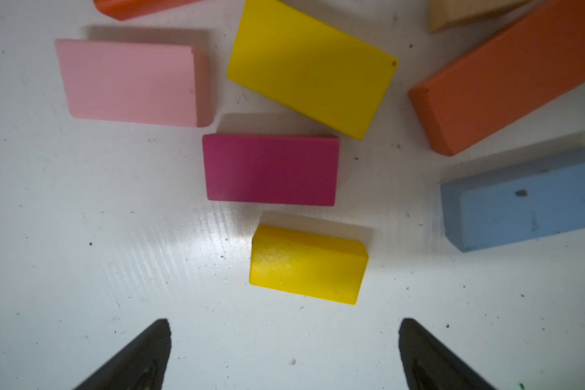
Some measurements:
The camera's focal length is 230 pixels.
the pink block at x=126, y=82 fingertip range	0.118 meters.
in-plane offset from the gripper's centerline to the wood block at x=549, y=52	Right 0.097 meters and up 0.096 meters.
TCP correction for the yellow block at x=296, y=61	Right 0.005 meters and up 0.094 meters.
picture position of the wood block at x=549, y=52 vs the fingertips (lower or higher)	Higher.
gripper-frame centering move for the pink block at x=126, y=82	Left 0.066 meters and up 0.087 meters.
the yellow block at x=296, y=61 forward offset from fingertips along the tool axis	0.043 meters.
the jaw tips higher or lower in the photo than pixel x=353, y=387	Higher.
